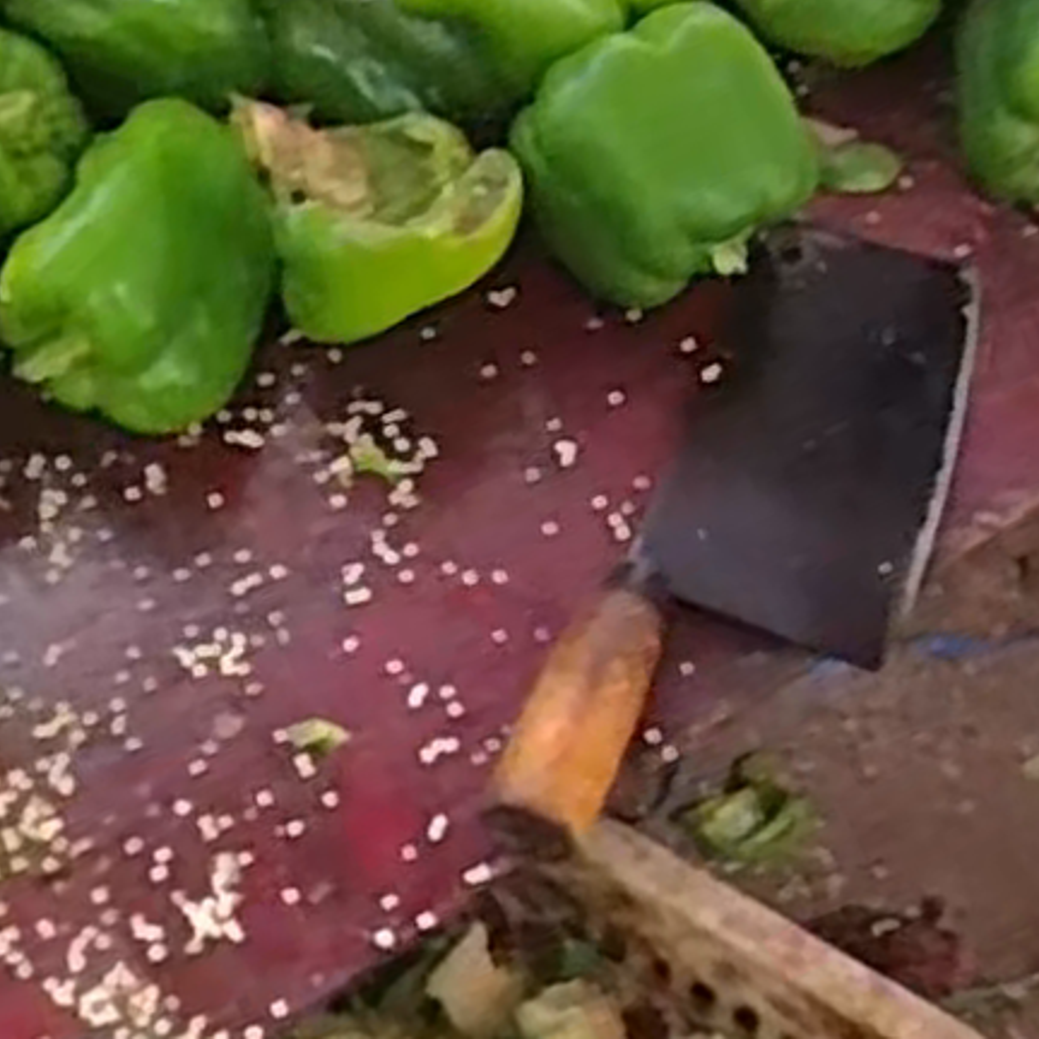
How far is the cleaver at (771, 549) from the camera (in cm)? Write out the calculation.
Edge pixels: (863, 237), (547, 841)
True size: about 22.1 cm
Size in the image = sqrt((863 - 547)^2 + (841 - 237)^2) = 682 px
Focal length: about 1820 px
Depth = focal length * true size / size in the image = 1820 * 22.1 / 682 = 59.0 cm
